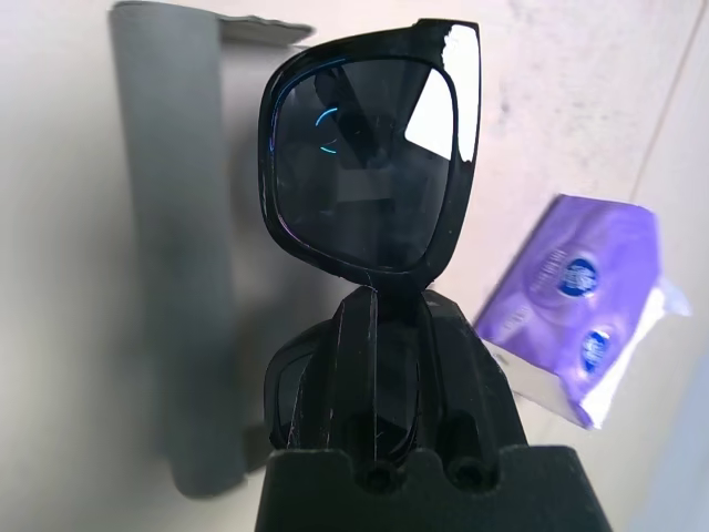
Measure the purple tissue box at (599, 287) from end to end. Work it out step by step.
Real span ≈ 13.9 cm
Opposite edges: (528, 398), (649, 212)
Span in pixels = sqrt((649 - 528)^2 + (398 - 212)^2) = 222 px
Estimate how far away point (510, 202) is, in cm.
26.3
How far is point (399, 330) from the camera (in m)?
0.12
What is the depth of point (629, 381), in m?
0.56
